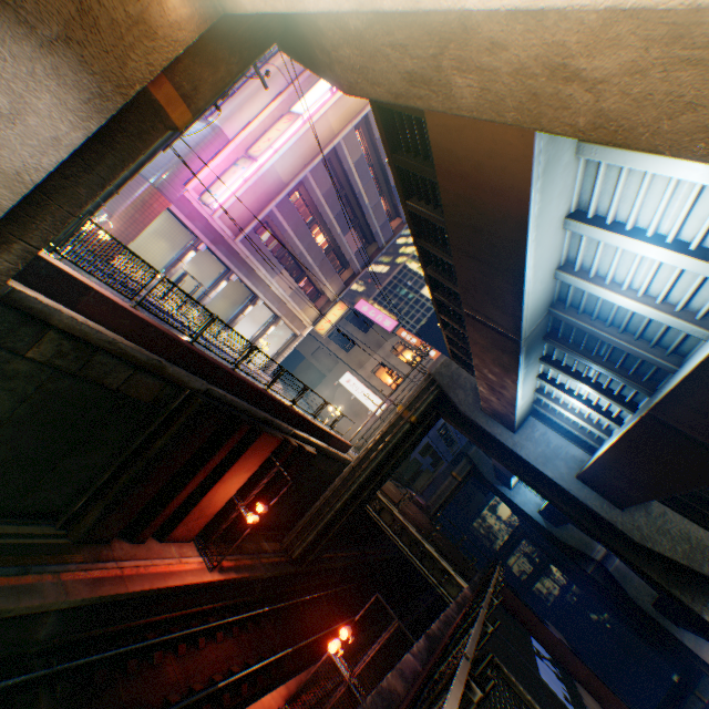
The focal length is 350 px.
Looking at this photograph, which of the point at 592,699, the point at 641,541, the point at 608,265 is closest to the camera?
the point at 608,265

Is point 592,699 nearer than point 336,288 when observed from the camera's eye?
Yes

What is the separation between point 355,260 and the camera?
29.6m

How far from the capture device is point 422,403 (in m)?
22.1

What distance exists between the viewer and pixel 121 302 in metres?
9.63

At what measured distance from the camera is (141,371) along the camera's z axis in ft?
35.1

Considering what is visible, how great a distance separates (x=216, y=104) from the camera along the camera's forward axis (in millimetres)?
9859

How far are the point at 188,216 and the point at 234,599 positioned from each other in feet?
63.5

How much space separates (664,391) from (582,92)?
6959mm

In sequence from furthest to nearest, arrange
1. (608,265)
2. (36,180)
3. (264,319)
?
(264,319), (608,265), (36,180)

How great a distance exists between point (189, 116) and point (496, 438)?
18.9 m

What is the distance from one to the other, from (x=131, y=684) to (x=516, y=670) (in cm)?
1245

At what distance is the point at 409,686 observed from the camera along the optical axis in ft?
20.5

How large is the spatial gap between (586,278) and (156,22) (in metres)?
9.62

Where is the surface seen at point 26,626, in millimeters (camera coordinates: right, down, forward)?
(-8571, 7096, 9250)

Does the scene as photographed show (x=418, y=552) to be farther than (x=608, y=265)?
Yes

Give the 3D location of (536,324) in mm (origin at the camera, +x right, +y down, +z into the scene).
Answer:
(5398, -902, 10500)

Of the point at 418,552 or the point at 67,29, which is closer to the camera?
the point at 67,29

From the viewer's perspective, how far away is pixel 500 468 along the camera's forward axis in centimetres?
3319

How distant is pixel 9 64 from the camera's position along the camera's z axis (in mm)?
4426

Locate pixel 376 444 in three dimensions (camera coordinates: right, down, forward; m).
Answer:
(1.35, 5.64, 22.16)

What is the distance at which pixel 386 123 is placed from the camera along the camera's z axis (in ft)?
31.9

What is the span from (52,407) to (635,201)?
14200 millimetres
